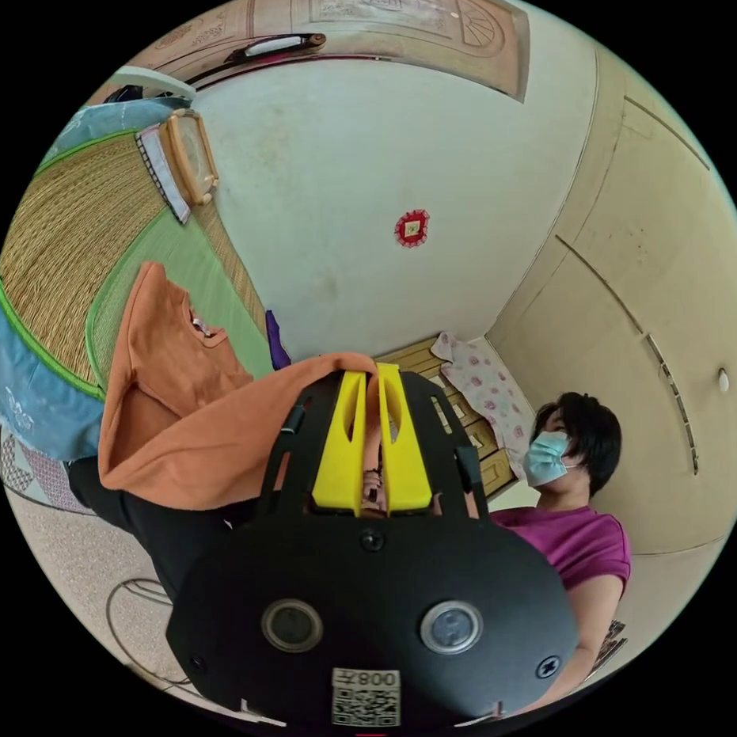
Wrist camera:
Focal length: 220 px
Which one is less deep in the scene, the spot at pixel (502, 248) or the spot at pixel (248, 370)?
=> The spot at pixel (248, 370)
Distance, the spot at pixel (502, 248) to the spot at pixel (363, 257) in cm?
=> 194cm
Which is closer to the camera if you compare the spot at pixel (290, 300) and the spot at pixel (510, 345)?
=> The spot at pixel (290, 300)
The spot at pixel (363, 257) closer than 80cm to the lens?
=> No
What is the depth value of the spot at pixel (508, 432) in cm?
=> 269cm
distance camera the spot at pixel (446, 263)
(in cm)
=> 235cm
